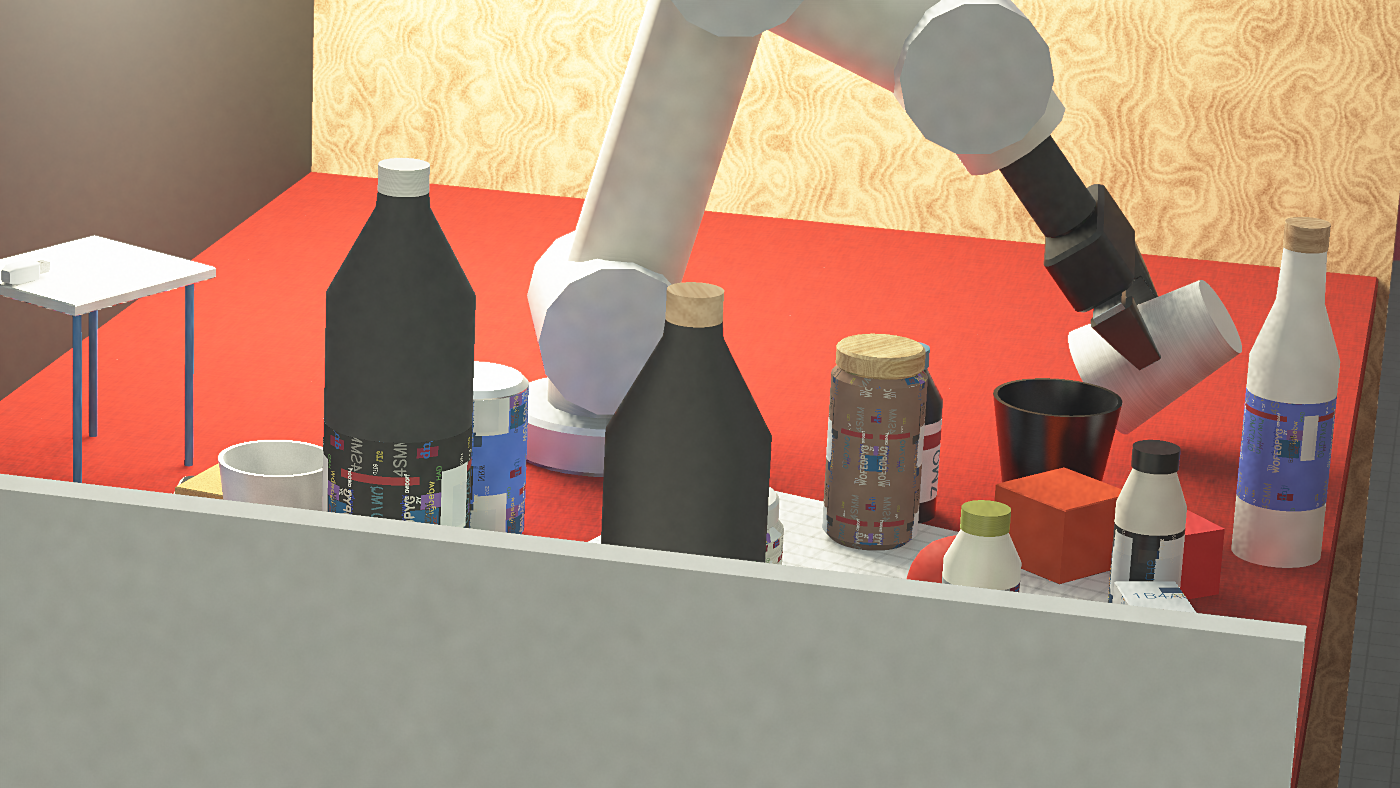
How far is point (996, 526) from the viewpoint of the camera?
2.255 m

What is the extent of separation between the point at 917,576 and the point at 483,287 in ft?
2.724

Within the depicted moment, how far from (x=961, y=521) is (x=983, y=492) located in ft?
1.233

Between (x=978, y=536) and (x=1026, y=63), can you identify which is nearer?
(x=978, y=536)

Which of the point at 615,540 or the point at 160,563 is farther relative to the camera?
the point at 615,540

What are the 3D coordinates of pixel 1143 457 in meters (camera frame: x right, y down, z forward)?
(0.276, 0.039, 2.336)

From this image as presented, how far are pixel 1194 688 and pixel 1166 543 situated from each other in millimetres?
734

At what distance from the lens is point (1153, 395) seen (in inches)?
106.22

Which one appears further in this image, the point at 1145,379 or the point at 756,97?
the point at 756,97

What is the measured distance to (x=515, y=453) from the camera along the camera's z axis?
2468 mm

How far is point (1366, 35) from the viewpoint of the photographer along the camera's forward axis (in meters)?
3.186

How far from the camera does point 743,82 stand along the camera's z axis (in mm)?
2608

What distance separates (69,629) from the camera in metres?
1.722

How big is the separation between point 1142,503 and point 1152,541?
0.081 ft

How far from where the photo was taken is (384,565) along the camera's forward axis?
167.9 cm

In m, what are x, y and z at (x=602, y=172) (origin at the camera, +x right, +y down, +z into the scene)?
(-0.068, -0.154, 2.620)

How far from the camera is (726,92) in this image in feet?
8.510
